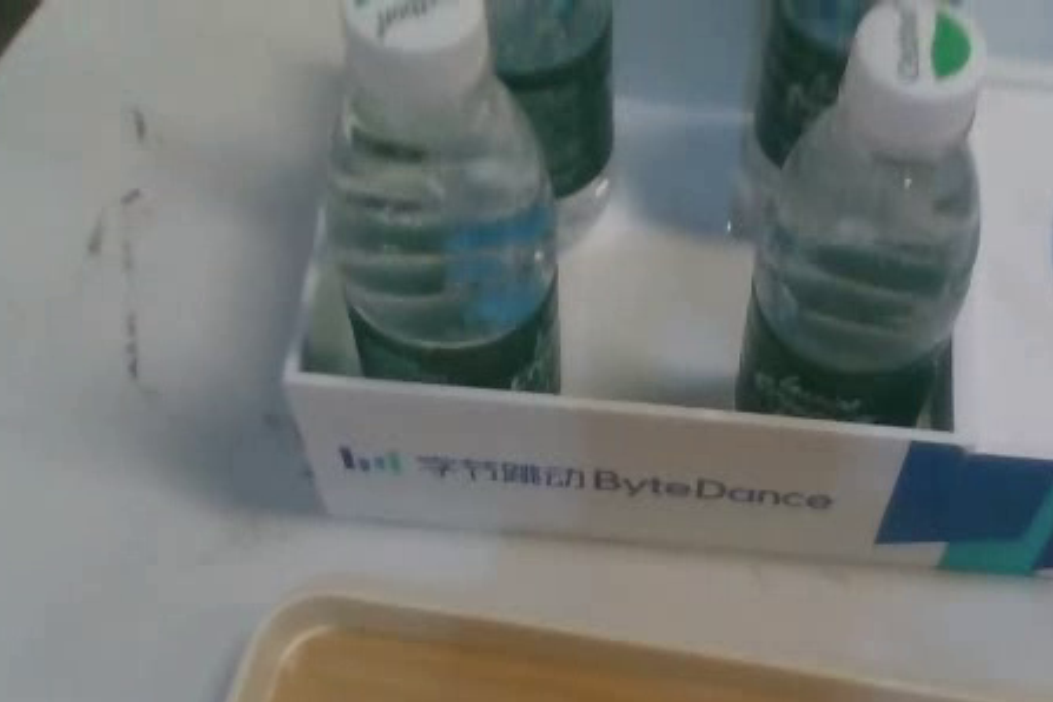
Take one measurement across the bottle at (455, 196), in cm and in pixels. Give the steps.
Actual span ≈ 5.6 cm
Edge pixels: (329, 200), (551, 193)
Span in the image = sqrt((551 - 329)^2 + (200 - 193)^2) = 222 px
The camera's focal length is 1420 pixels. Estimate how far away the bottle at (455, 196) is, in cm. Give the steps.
Distance = focal length * actual span / span in the image = 1420 * 5.6 / 222 = 35.8 cm
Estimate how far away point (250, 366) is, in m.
0.488
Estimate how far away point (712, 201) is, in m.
0.540
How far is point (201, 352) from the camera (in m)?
0.488
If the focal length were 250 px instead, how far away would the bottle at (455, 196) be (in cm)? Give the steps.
Distance = focal length * actual span / span in the image = 250 * 5.6 / 222 = 6.3 cm
